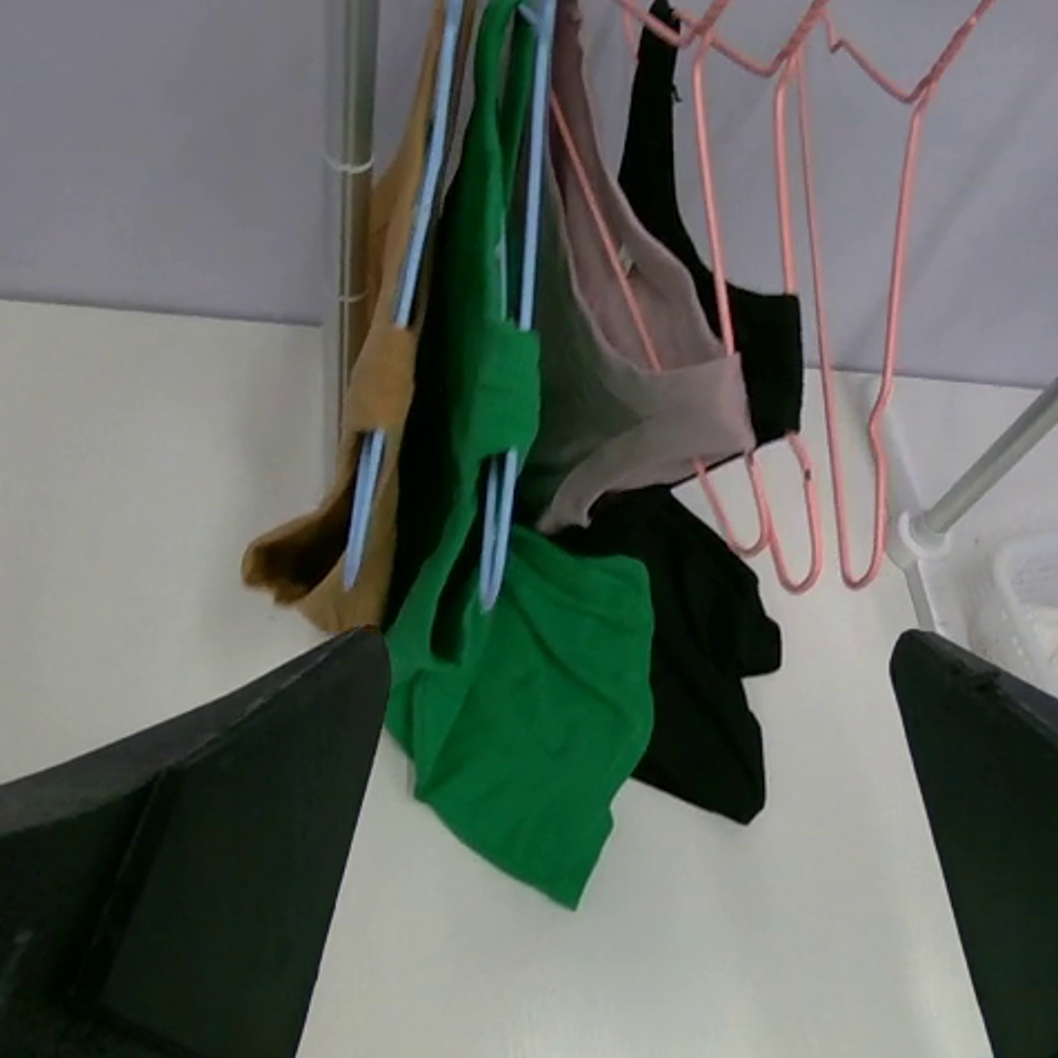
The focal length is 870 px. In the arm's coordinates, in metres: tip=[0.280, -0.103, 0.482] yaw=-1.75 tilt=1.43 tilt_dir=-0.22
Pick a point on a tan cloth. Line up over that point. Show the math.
Tan cloth: pixel (296, 559)
Going straight down, the gripper lands at: (436, 950)
Offset right in the picture ≈ -0.110 m
Offset up in the picture ≈ 0.169 m
Picture right, in the arm's axes = (cos(yaw), sin(yaw)) = (cos(-1.75), sin(-1.75)) = (-0.178, -0.984)
Picture up, in the arm's axes = (-sin(yaw), cos(yaw)) = (0.984, -0.178)
Move = offset right × picture right + offset up × picture up = -0.110 × (-0.178, -0.984) + 0.169 × (0.984, -0.178) = (0.186, 0.078) m
Target = tip + move = (0.280, -0.103) + (0.186, 0.078) = (0.466, -0.025) m
Length of the move = √(0.186² + 0.078²) = 0.202 m
Lined up already (within 0.02 m)? 0.202 ≥ 0.02, so no
